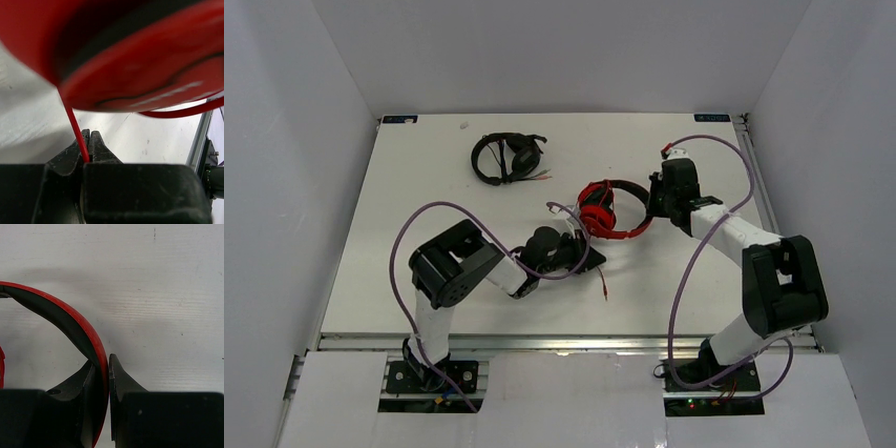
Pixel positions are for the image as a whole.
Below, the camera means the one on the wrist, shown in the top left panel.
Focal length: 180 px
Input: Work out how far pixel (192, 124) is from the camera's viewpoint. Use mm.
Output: 399 mm.
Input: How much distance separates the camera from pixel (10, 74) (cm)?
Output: About 12.2 cm from the camera.
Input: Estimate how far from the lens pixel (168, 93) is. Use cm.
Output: About 8.0 cm from the camera.
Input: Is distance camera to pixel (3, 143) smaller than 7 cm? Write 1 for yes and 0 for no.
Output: 0
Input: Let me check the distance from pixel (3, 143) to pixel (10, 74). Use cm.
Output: Roughly 4.8 cm.
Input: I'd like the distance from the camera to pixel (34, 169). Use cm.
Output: 3.3 cm, roughly.
